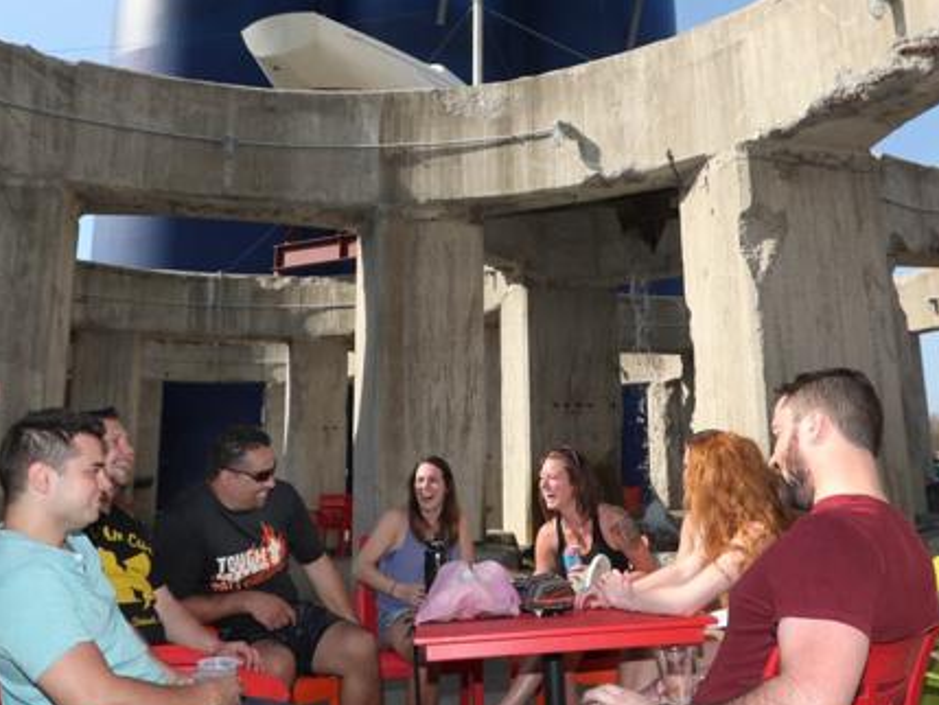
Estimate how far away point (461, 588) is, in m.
3.277
